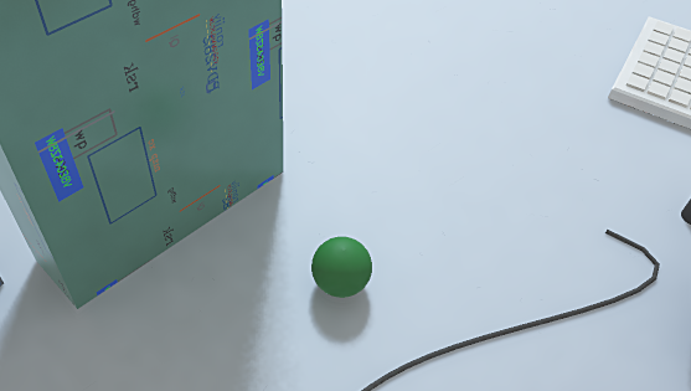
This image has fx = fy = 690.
distance camera the surface at [117, 291]
(in cm) It's about 48.3 cm away.
Give me the range from the camera to the ball at pixel [341, 267]. (in cm) I'd estimate 46.2 cm.
Checking: how far is the surface at [36, 196] from my camera right now? (in cm) 38.5 cm, roughly.
The surface at [625, 78]: less than 30 cm from camera? Reply YES or NO. NO
Estimate how far from the lens the surface at [607, 307] is. (in cm) Around 50.1 cm.
